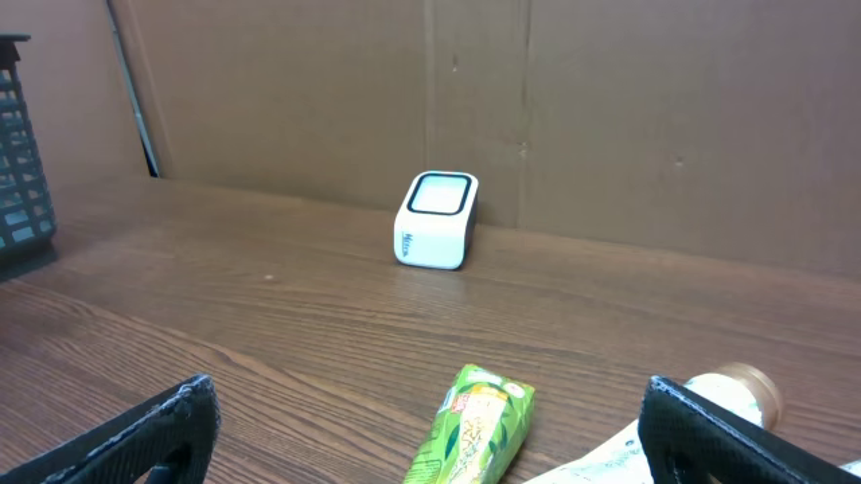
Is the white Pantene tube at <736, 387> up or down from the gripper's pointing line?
down

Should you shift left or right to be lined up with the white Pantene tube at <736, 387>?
right

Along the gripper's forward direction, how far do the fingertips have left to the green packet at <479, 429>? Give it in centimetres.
12.1 cm

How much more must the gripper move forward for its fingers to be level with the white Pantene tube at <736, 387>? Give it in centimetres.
14.7 cm

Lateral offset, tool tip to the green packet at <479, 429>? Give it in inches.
1.2 in to the right

